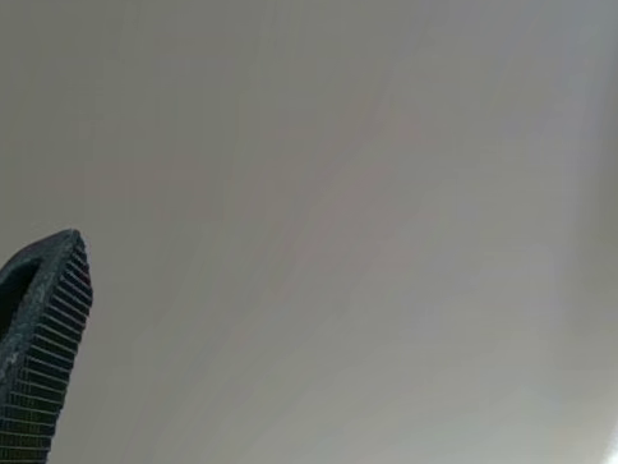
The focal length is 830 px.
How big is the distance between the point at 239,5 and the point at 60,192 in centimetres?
17.6

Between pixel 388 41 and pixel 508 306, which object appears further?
pixel 508 306

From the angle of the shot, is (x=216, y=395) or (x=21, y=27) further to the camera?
(x=216, y=395)

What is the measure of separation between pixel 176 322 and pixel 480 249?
0.255m

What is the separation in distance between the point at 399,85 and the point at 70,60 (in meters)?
0.217

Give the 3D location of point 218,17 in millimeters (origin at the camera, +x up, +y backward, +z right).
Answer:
(132, -526, -56)

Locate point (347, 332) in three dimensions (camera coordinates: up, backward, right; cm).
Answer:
(-8.7, -70.5, 3.3)

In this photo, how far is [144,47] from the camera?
528 millimetres

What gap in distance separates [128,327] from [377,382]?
235 mm

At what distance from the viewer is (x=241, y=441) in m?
0.756

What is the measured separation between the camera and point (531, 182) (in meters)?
0.655

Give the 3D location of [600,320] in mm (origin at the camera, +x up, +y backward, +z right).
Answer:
(-83, -769, 273)

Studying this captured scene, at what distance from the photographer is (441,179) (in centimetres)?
63.6

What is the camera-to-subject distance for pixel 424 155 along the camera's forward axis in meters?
0.619

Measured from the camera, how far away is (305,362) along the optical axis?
71.4cm

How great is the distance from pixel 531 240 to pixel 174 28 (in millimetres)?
344

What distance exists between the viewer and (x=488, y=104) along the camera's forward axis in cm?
60.6

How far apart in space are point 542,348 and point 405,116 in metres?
0.302

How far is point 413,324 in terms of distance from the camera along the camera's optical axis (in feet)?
2.350

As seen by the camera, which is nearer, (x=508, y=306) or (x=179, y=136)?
(x=179, y=136)

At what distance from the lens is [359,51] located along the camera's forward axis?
56.0 centimetres
